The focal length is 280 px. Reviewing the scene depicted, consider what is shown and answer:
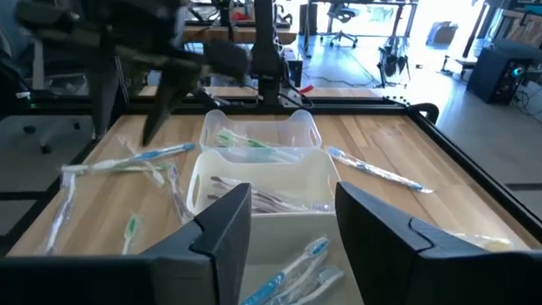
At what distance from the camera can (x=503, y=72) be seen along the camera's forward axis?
2789mm

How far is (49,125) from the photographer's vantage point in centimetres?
234.8

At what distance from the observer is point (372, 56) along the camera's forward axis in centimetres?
400.2

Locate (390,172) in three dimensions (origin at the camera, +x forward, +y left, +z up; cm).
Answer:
(53.4, -22.4, -3.7)

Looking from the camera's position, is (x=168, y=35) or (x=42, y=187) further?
(x=42, y=187)

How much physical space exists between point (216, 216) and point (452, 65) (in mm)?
4398

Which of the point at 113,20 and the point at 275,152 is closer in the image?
the point at 113,20

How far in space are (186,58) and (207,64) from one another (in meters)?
0.020

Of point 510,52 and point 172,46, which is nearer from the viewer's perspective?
point 172,46

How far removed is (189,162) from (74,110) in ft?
1.231

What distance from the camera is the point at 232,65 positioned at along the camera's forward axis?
245 mm

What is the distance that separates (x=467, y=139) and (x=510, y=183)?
56.7 cm

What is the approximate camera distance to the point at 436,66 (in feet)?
12.087

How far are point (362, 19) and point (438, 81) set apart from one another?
145.3 cm

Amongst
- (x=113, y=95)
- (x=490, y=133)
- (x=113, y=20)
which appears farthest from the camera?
(x=490, y=133)

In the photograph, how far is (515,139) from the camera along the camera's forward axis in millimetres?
2371

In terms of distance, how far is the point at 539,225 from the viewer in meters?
0.414

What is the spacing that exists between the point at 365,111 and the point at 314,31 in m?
4.096

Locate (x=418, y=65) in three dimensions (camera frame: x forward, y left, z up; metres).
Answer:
(3.755, -1.967, 1.159)

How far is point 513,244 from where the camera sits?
40.0 centimetres

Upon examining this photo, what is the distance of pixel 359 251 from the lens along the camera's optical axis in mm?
88

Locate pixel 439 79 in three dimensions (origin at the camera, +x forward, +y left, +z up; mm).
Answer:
(3612, -2163, 936)

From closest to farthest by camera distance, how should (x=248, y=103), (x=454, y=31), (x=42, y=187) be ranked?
1. (x=248, y=103)
2. (x=42, y=187)
3. (x=454, y=31)
